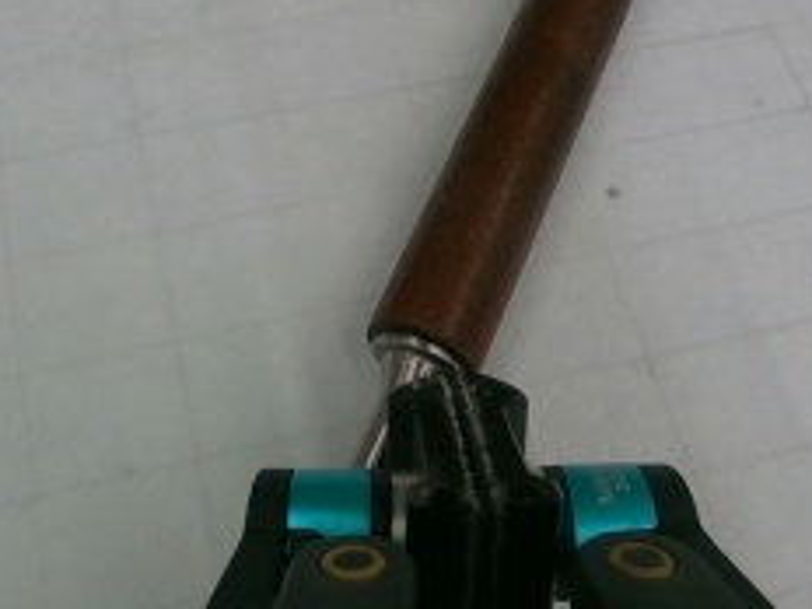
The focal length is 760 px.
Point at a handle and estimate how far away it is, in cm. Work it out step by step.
Pixel: (505, 166)
Endpoints: (456, 145), (553, 185)
Apparent size = sqrt((553 - 456)**2 + (185 - 145)**2) = 105 px
Actual size ~ 1.4 cm
Depth = focal length * actual size / apparent size = 760 * 1.4 / 105 = 10.1 cm
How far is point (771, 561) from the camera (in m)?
0.109
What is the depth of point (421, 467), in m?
0.080
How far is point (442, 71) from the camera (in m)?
0.136
